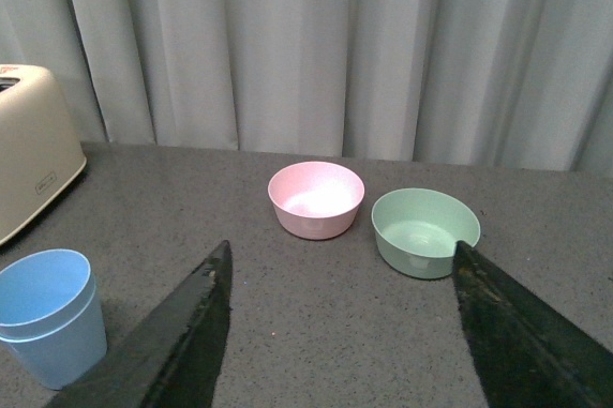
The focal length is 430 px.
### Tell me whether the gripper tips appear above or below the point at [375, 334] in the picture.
above

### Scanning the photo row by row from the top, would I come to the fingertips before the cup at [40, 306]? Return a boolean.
true

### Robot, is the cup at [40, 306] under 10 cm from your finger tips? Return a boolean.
false

